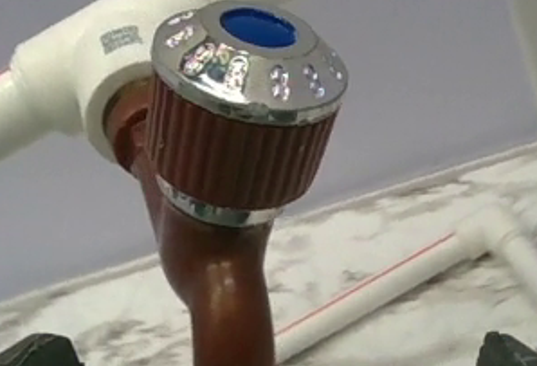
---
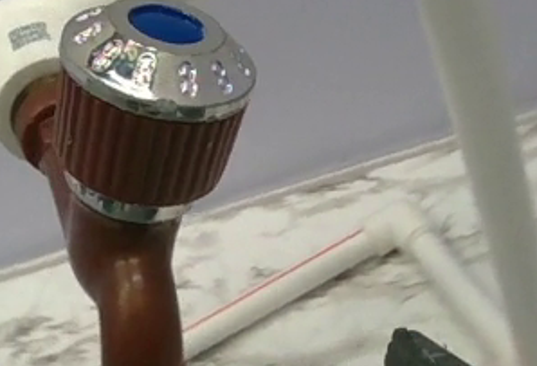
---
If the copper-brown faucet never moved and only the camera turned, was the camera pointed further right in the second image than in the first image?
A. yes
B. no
A
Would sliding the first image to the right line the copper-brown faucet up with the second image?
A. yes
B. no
B
